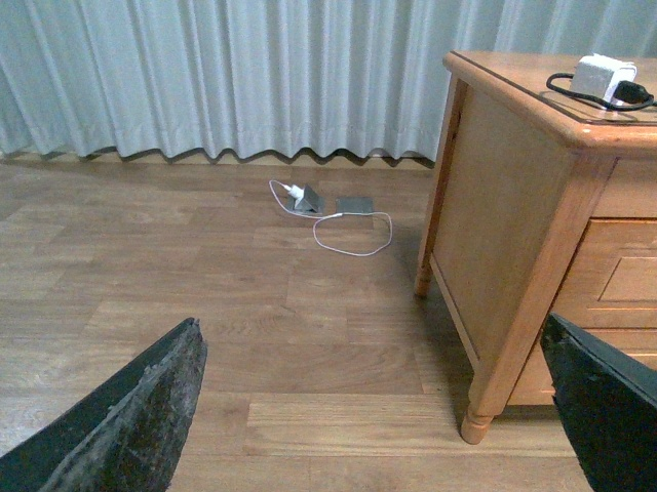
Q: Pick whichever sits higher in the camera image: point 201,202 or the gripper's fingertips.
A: point 201,202
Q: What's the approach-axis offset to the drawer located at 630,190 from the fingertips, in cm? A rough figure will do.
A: 28 centimeters
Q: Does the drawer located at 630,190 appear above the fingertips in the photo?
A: yes
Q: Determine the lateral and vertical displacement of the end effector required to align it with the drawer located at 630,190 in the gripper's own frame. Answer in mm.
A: 277 millimeters to the right, 75 millimeters down
